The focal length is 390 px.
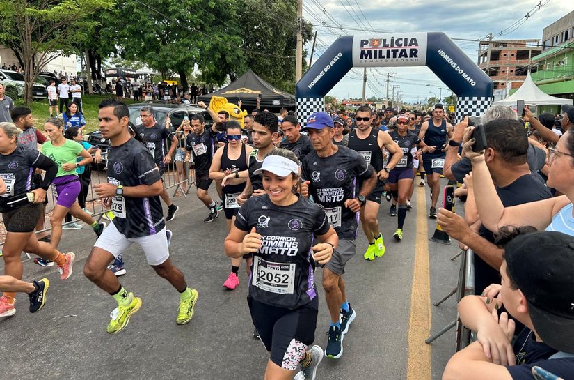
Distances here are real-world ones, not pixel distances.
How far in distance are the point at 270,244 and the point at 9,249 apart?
10.1ft

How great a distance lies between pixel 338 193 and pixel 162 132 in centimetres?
518

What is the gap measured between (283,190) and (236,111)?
365 inches

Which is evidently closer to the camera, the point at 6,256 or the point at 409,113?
the point at 6,256

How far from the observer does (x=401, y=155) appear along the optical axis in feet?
19.5

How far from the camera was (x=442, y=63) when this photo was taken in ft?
31.9

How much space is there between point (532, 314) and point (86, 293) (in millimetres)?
4469

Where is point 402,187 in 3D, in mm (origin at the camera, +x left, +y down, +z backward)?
(-2047, -49, -6980)

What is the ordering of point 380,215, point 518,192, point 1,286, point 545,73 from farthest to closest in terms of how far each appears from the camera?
point 545,73, point 380,215, point 1,286, point 518,192

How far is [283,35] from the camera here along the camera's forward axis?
3262cm

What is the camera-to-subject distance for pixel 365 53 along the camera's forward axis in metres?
10.3

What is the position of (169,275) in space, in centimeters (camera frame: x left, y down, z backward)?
(115, 83, -384)

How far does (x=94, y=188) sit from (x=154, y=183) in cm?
50

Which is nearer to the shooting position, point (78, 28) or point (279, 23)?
point (78, 28)

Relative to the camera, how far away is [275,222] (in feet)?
8.42

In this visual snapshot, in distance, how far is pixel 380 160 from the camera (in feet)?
19.7

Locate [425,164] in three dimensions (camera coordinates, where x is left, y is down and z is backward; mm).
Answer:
(-2978, -539, -8469)

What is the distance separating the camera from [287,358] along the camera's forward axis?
241 cm

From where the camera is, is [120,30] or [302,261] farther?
[120,30]

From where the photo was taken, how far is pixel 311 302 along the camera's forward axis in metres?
2.62

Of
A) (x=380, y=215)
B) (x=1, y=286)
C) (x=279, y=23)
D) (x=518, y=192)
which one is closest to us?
(x=518, y=192)

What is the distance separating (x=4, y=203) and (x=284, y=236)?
330 centimetres

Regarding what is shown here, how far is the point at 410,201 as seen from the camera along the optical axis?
365 inches
